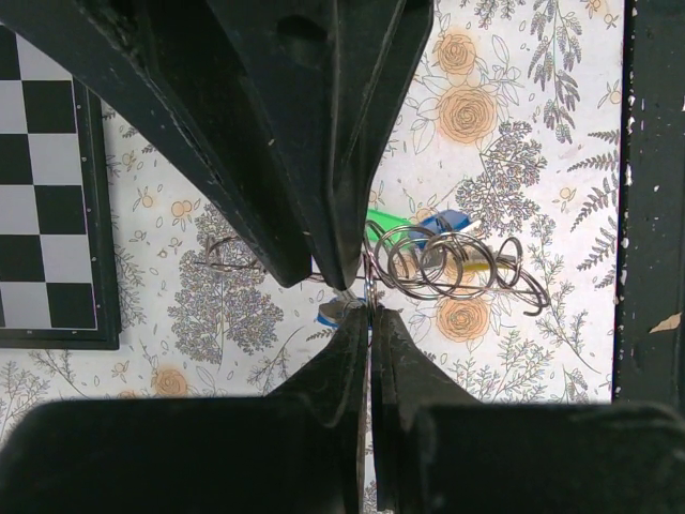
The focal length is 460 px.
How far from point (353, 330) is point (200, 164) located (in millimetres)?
53

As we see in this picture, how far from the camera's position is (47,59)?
33.2 cm

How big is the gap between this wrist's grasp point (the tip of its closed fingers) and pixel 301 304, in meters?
0.212

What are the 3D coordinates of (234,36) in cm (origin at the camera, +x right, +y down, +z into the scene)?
(-1.6, -3.3, 7.1)

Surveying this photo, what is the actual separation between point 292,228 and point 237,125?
35 millimetres

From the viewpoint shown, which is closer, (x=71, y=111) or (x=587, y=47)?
(x=587, y=47)

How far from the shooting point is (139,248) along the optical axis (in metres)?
0.366

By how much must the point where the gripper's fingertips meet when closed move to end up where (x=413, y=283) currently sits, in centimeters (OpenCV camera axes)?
(4.2, -0.1, 19.3)

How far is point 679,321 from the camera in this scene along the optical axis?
0.317 metres

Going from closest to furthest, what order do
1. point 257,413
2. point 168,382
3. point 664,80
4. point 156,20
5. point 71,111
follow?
point 257,413 → point 156,20 → point 664,80 → point 71,111 → point 168,382

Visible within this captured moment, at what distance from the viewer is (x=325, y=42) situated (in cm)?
6.8

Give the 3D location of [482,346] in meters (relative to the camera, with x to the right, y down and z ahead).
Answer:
(0.107, 0.068, 0.341)

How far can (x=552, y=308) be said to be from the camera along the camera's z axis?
1.083 feet

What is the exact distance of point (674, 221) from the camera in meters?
0.308

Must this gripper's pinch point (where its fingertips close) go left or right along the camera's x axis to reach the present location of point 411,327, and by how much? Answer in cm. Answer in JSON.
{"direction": "right", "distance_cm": 4.2}

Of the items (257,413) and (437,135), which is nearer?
(257,413)

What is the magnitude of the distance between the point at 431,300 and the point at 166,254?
0.674 ft

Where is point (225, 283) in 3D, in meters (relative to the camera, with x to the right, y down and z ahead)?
(-0.089, 0.020, 0.361)

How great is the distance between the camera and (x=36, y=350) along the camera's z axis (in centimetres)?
39.1

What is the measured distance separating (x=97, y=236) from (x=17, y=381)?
156mm

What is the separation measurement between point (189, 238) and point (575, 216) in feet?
0.939

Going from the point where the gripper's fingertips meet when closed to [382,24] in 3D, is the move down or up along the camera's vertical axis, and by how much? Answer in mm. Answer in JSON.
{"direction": "up", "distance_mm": 63}

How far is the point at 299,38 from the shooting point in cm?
6.9

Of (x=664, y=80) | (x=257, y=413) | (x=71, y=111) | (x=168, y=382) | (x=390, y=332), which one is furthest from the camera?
(x=168, y=382)

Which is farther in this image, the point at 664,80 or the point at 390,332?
the point at 664,80

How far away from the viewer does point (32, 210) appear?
13.80 inches
